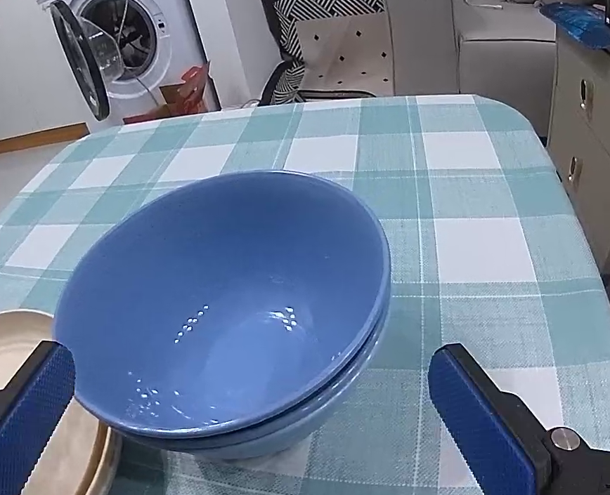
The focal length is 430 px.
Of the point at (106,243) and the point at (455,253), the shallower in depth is the point at (106,243).
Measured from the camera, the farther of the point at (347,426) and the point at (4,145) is the point at (4,145).
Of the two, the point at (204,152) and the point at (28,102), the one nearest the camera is the point at (204,152).
